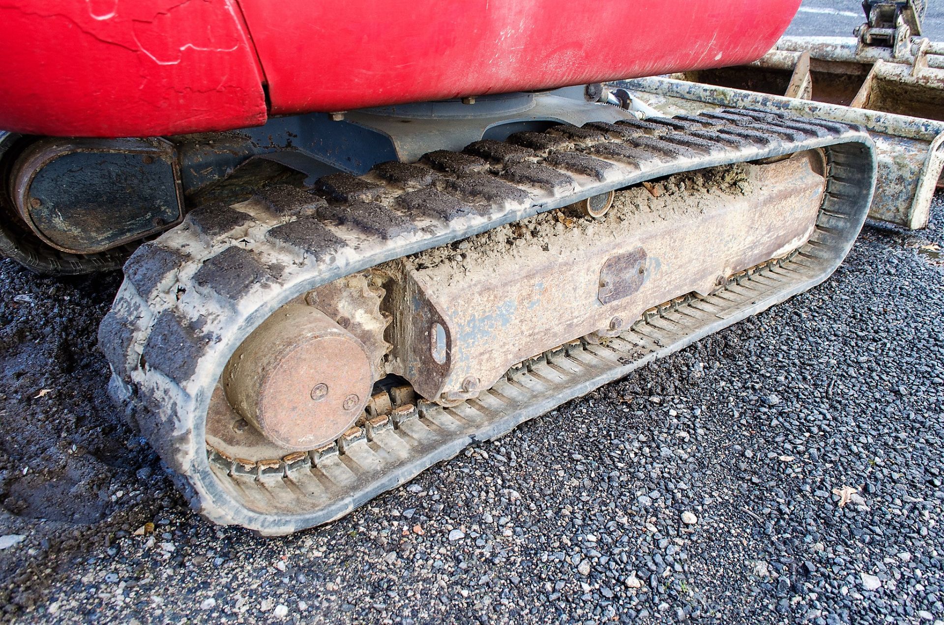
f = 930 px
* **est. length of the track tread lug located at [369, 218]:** 0.19 m.
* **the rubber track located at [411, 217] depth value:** 1.77 m.
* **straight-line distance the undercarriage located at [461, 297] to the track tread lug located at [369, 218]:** 0.32 m.
